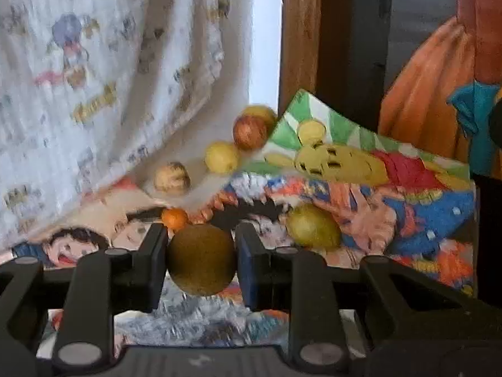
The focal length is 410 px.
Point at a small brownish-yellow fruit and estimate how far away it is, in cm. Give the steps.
Pixel: (202, 258)
Opposite edges: (201, 224), (201, 295)
Size in the image = 295 - 224 = 71 px
Physical size ≈ 2.5 cm
Distance = focal length × physical size / size in the image = 410 × 2.5 / 71 = 14.4 cm
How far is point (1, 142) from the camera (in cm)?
39.4
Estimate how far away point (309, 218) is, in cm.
47.6
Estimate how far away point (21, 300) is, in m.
0.078
